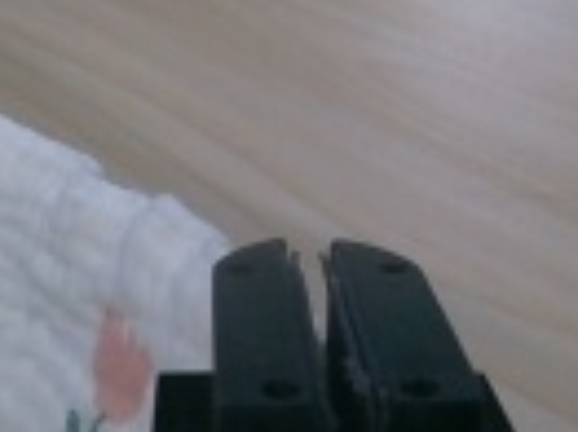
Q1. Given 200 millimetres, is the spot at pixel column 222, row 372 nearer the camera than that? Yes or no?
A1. Yes.

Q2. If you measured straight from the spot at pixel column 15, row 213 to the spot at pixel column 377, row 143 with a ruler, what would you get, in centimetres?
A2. Approx. 11.9 centimetres.

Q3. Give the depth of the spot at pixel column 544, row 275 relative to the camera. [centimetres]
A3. Approx. 23.1 centimetres.

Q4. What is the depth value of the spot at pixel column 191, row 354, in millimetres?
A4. Approx. 160 millimetres.

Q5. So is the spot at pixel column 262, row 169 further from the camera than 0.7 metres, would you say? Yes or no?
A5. No.

